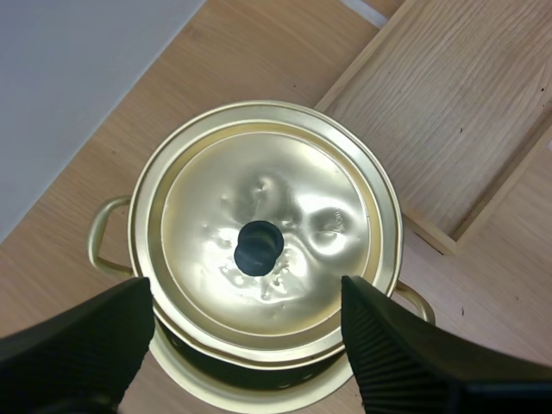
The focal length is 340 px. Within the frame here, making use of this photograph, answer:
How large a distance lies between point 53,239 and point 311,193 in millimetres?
244

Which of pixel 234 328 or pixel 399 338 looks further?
pixel 234 328

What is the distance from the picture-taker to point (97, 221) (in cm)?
20.3

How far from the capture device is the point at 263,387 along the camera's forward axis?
0.212 m

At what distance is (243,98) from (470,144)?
0.197m

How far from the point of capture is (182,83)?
0.992 feet

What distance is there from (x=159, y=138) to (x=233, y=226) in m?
0.143

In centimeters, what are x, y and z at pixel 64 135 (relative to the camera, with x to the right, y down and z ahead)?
(-20.0, -6.3, 30.4)

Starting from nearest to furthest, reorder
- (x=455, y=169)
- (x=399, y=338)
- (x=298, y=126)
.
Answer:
(x=399, y=338)
(x=298, y=126)
(x=455, y=169)

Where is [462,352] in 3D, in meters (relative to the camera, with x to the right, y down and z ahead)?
(0.034, 0.028, 0.062)

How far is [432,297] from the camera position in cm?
27.5

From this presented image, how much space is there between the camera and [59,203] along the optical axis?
29.9 centimetres

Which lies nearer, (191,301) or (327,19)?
(191,301)

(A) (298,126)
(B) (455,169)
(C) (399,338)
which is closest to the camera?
(C) (399,338)

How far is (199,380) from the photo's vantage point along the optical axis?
0.695 ft

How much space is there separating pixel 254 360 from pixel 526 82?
0.306 m

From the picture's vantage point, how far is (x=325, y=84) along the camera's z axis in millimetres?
295

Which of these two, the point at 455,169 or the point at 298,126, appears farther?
the point at 455,169

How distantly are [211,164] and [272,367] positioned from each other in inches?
5.18

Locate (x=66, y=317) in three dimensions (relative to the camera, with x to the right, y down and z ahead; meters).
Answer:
(-0.053, 0.028, 0.082)

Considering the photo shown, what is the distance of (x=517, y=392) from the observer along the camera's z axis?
0.158 feet

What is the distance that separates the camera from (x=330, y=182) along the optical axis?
20.0cm

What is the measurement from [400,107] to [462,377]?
0.264 m
